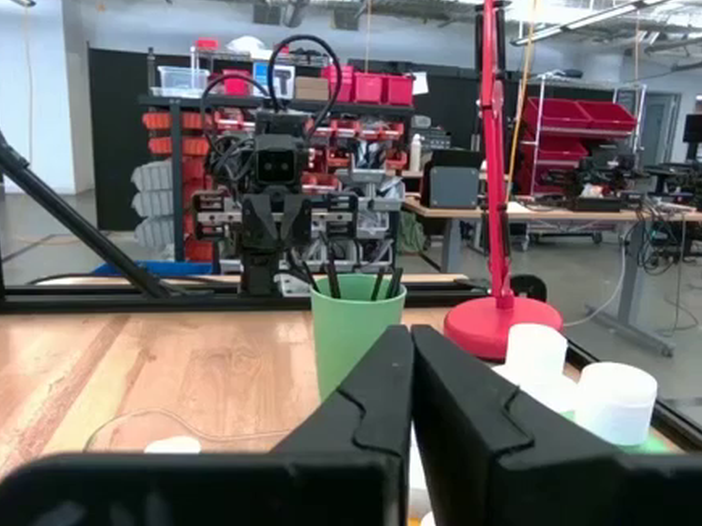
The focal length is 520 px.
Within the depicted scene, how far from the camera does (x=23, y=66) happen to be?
4.501 metres

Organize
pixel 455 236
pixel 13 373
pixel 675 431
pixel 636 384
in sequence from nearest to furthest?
pixel 636 384
pixel 675 431
pixel 13 373
pixel 455 236

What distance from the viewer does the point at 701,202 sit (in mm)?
2740

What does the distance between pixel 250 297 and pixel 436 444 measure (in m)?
0.676

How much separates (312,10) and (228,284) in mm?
4731

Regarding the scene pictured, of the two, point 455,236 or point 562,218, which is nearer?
point 562,218

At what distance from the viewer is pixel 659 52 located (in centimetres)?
511.2

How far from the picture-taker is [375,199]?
2.213 m

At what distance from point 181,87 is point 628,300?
2.584 m

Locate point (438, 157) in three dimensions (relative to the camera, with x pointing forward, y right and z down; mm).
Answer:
(2261, 377, -458)

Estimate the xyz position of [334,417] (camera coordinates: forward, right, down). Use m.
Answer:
(0.067, -0.002, 0.019)

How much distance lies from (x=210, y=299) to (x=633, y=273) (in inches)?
105.03

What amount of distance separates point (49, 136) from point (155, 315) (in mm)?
4716

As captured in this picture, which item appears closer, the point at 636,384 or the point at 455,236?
the point at 636,384

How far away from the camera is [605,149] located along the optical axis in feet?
13.135

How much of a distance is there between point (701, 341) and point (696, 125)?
6.766 feet

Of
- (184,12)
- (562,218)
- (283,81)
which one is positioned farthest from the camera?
(184,12)

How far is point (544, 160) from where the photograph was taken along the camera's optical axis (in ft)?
13.231

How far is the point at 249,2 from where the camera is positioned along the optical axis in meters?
4.822

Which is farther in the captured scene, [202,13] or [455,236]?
[202,13]

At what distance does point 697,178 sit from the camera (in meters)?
2.784

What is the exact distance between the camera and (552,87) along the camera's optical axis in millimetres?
4714

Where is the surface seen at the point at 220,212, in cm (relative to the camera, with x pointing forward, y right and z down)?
(61.0, -15.2, -5.9)
